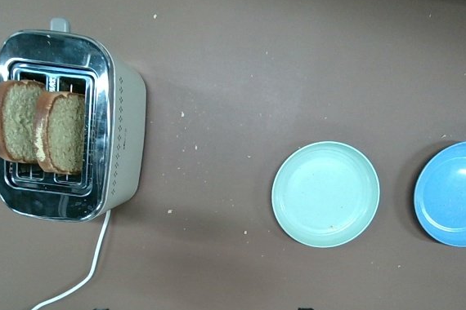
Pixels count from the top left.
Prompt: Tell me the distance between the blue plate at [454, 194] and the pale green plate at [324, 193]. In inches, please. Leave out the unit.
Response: 9.5

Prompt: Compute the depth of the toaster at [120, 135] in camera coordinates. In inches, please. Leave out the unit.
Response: 17.7

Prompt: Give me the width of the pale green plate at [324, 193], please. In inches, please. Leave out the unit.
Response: 7.8

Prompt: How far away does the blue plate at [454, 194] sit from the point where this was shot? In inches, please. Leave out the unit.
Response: 23.0

